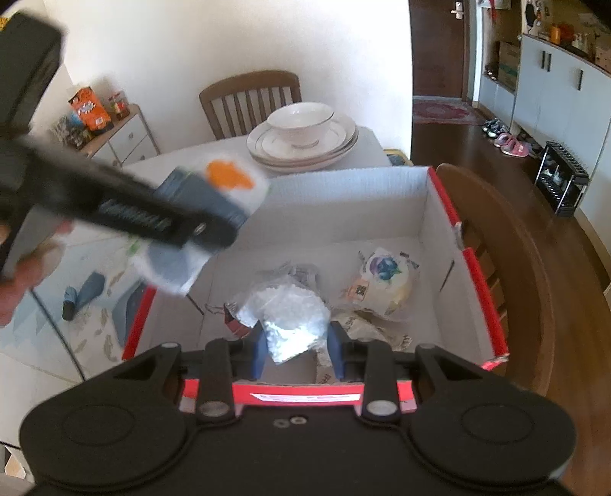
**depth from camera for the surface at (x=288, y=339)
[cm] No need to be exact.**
about 13 centimetres

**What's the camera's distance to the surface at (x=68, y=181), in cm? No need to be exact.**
about 8 centimetres

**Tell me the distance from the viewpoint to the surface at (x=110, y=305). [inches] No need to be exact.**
about 15 inches

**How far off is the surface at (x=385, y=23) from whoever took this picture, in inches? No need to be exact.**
about 32 inches

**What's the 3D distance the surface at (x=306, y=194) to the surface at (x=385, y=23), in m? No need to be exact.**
about 1.08 metres

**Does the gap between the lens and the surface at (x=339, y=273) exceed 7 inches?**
yes

